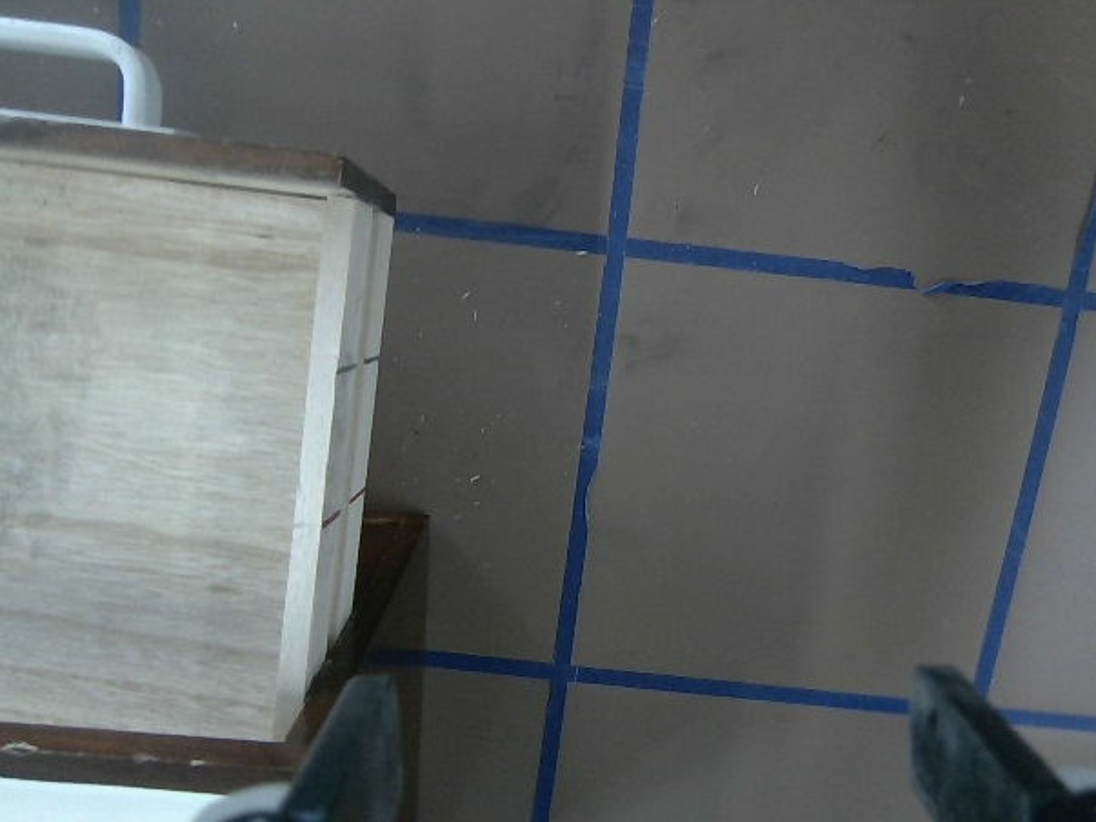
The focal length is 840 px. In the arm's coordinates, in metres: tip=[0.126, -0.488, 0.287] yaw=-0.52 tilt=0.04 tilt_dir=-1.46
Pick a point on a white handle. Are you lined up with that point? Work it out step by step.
White handle: at (148, 99)
Spot straight below the gripper: (599, 423)
Gap right in the image ≈ -0.216 m
Gap up in the image ≈ 0.169 m
Image right, in the arm's axes = (cos(yaw), sin(yaw)) = (cos(-0.52), sin(-0.52)) = (0.868, -0.497)
Image up, in the arm's axes = (-sin(yaw), cos(yaw)) = (0.497, 0.868)
Move = gap right × image right + gap up × image up = -0.216 × (0.868, -0.497) + 0.169 × (0.497, 0.868) = (-0.103, 0.254) m
Target = tip + move = (0.126, -0.488) + (-0.103, 0.254) = (0.023, -0.234) m
Distance to move = √((-0.103)² + 0.254²) = 0.274 m
Lined up (within 0.02 m)? 0.274 ≥ 0.02, so no
